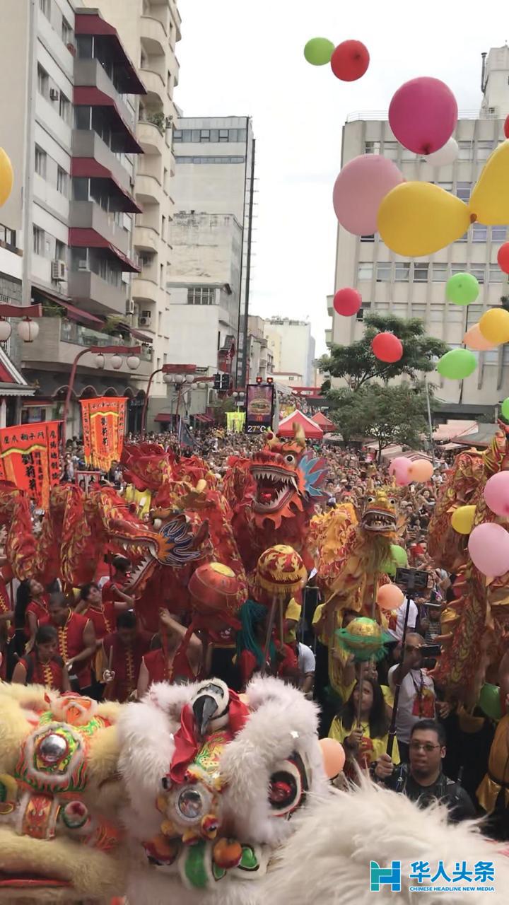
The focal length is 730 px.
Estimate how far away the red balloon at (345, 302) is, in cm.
671.5
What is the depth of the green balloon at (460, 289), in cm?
638.7
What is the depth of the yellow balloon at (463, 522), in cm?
482.0
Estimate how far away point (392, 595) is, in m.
4.809
